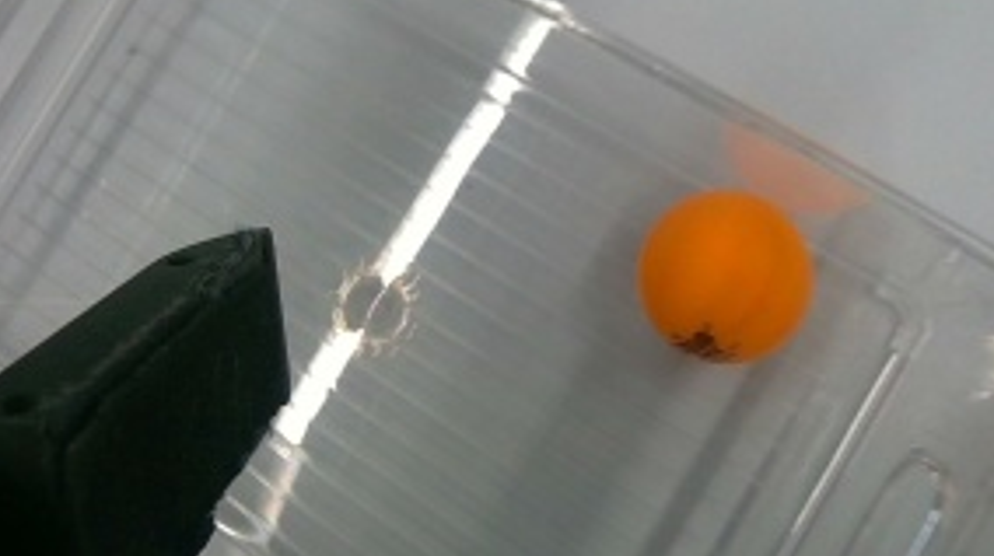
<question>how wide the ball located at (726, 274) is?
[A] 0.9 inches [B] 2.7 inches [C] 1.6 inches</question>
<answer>[C]</answer>
